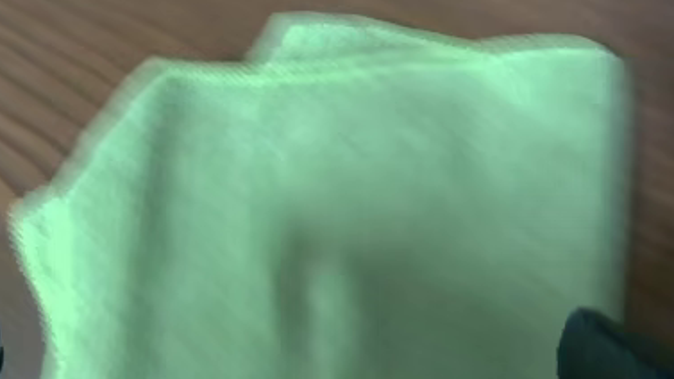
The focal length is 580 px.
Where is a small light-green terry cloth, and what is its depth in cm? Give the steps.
Pixel: (319, 236)
Edge pixels: (15, 237), (623, 237)
Size in pixels = 623 - 15 = 608 px
Real size ≈ 19.9 cm
Depth = focal length × real size / size in pixels = 580 × 19.9 / 608 = 19.0 cm
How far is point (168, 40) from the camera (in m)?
0.227
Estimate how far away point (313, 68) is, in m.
0.206
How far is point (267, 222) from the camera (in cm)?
19.0
